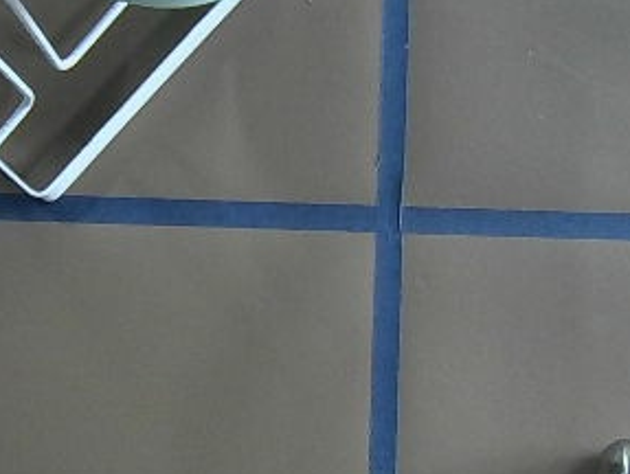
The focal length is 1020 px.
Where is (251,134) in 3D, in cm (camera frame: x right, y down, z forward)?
(-2.3, -3.6, 37.3)

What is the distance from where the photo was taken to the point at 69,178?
368mm

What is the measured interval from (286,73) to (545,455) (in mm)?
167

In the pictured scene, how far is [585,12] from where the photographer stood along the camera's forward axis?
1.241 feet

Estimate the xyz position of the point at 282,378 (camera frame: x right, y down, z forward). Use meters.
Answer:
(-0.012, 0.051, 0.365)

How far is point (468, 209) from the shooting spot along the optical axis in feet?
1.218

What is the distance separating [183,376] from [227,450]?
0.102 ft

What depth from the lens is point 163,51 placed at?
374 mm

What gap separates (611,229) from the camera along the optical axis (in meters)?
0.371

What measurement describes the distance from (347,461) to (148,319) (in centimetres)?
8.8

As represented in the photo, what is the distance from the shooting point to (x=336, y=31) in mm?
377

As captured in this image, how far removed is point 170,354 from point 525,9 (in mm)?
179

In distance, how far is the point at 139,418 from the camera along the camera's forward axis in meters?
0.363

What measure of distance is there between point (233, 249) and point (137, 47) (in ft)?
0.261

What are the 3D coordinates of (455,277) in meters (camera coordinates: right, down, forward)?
(0.051, 0.015, 0.369)

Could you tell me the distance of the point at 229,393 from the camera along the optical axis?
0.364 metres

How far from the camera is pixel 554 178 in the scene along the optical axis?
1.222 ft

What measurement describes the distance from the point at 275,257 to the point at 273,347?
3.2 centimetres
